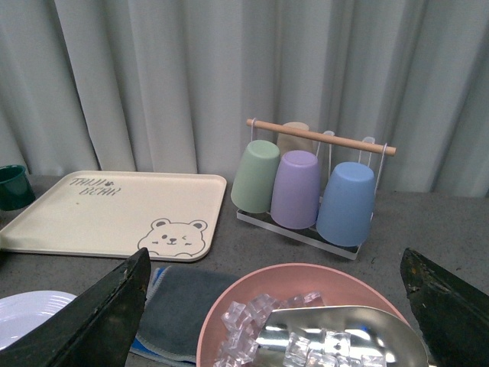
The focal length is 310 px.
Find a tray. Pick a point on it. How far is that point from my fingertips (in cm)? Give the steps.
Where the fingertips would meet: at (268, 255), depth ≈ 10.0 cm
Tray: at (97, 213), depth ≈ 59.8 cm
Forward = object depth - fingertip depth = 59.8 - 10.0 = 49.8 cm
Right of the fingertips ≈ -29.9 cm
Down from the fingertips ≈ 3.0 cm
Total distance = √(forward² + right² + down²) = √(49.8² + (-29.9)² + 3.0²) = 58.2 cm
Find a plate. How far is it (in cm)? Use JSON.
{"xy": [24, 311], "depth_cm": 38.8}
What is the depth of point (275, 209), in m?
0.480
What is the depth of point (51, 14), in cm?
54.7
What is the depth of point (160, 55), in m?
0.547
